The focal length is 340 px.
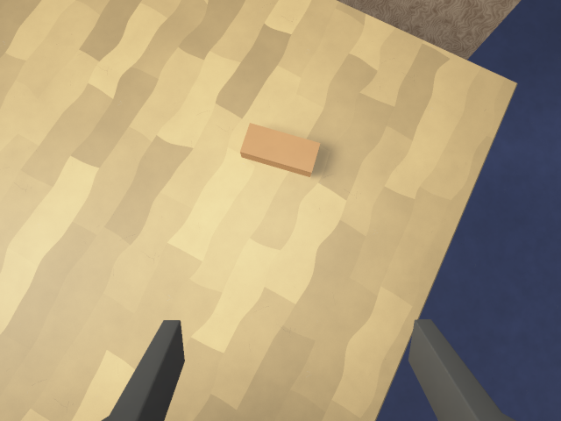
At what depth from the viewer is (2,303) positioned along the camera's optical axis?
14.18 inches

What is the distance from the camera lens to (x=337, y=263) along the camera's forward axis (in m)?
0.374

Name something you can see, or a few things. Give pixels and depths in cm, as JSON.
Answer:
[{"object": "block", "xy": [280, 150], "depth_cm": 37.8}]

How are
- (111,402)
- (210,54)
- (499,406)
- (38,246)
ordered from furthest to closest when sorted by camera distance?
(499,406)
(210,54)
(38,246)
(111,402)

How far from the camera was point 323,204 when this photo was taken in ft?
1.267

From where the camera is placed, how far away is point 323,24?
16.88 inches

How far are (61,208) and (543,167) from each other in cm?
156.3

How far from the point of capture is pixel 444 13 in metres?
0.705

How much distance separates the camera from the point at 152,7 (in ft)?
1.407

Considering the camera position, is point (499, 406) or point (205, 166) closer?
point (205, 166)

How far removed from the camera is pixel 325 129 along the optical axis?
0.403 meters

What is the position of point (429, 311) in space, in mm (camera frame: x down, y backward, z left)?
(357, -1191, -527)

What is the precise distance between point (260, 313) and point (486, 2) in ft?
2.337

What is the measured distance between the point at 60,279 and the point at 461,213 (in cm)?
45.3

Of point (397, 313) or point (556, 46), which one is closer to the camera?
point (397, 313)

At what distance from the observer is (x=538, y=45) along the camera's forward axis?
4.572 ft

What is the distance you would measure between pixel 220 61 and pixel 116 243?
0.815ft

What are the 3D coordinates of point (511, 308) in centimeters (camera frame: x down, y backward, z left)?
(34.7, -119.8, -82.0)
